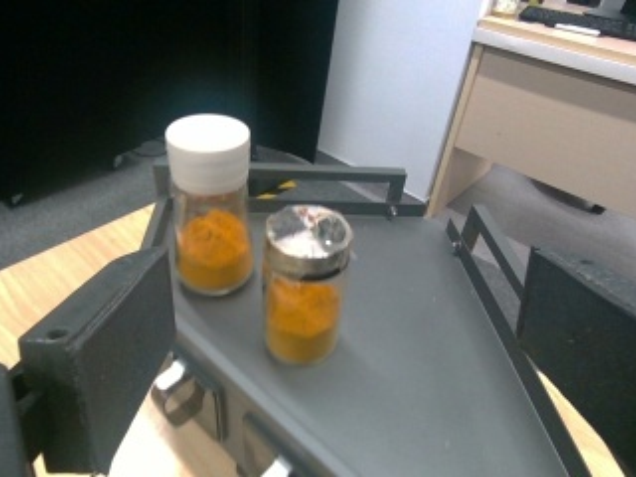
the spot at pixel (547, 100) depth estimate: 1.40m
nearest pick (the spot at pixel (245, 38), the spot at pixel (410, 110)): the spot at pixel (245, 38)
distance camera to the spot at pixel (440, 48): 1.56m
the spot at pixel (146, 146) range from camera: 2.03m
